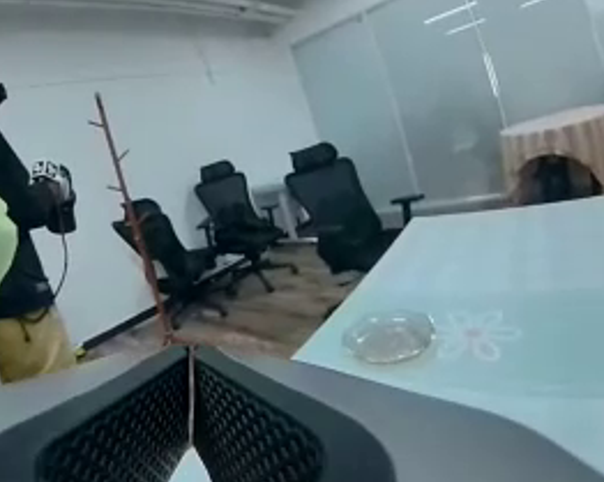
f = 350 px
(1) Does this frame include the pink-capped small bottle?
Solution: Nope.
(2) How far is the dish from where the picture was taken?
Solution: 0.64 meters.
